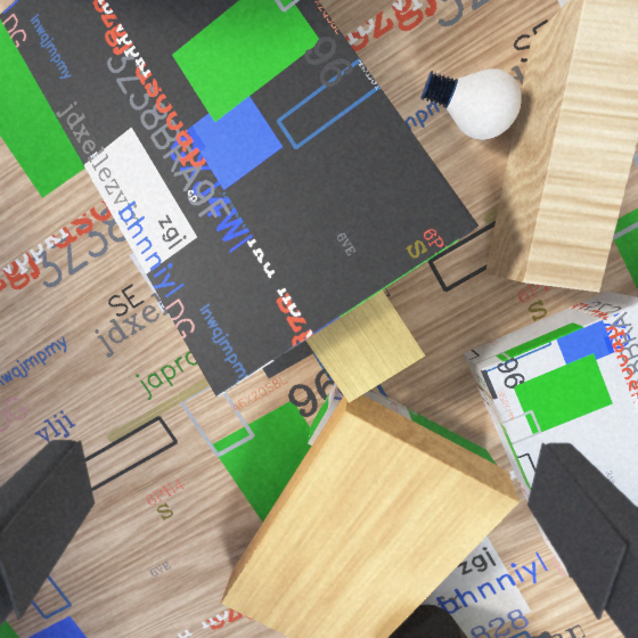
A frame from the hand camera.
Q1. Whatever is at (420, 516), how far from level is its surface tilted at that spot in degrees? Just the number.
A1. 11

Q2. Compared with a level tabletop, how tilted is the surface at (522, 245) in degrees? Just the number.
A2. 90

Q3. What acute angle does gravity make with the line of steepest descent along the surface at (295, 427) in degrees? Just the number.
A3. 90

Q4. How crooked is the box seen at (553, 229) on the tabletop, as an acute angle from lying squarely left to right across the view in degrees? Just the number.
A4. 83

